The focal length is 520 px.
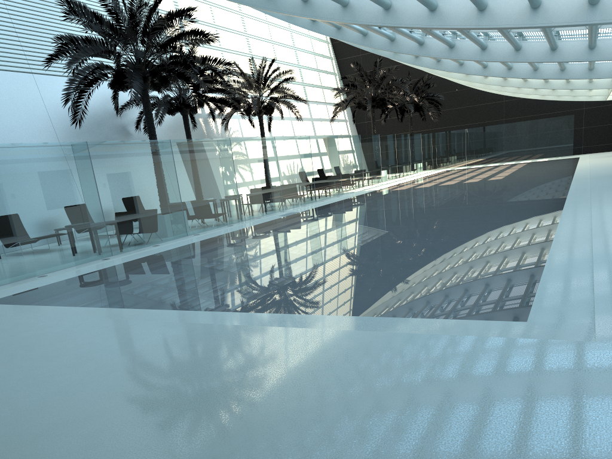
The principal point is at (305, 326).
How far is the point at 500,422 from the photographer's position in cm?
313

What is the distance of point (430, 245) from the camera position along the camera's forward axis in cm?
938

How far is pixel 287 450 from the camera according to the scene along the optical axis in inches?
122

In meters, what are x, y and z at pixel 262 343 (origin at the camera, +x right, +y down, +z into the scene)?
(-0.43, 0.16, 5.06)

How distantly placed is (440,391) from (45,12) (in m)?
22.3

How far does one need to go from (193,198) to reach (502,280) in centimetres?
1091

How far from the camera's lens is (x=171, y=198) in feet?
47.1

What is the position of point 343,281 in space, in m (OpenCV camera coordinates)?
(0.54, -0.63, 7.39)

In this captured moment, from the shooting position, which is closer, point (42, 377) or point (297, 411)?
point (297, 411)

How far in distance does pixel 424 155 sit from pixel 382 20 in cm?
2697

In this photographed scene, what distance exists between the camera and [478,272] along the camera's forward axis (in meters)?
6.99

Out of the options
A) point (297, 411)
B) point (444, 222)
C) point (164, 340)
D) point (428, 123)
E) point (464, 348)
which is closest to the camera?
point (297, 411)

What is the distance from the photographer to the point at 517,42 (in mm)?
14228

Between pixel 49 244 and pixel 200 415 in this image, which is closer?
pixel 200 415

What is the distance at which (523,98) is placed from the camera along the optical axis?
36.8 metres

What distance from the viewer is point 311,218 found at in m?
16.3

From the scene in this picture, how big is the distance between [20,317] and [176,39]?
10.3 m

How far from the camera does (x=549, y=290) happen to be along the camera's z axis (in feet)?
19.0

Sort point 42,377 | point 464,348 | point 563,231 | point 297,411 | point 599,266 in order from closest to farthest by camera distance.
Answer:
point 297,411
point 464,348
point 42,377
point 599,266
point 563,231

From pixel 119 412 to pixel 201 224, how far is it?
40.4ft

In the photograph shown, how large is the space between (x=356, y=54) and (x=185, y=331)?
41587mm

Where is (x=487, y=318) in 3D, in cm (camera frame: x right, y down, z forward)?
(179, -8, 515)

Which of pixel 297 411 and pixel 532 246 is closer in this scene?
pixel 297 411
